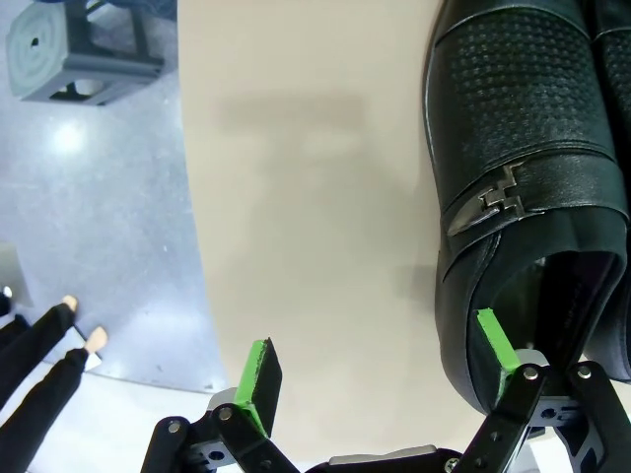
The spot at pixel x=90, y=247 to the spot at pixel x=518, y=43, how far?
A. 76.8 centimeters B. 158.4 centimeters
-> B
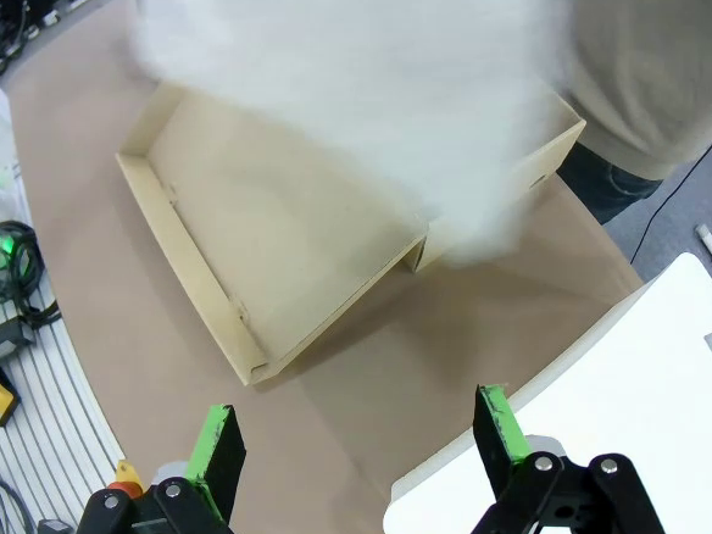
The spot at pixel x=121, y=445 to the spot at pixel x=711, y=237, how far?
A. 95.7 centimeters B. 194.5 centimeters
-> B
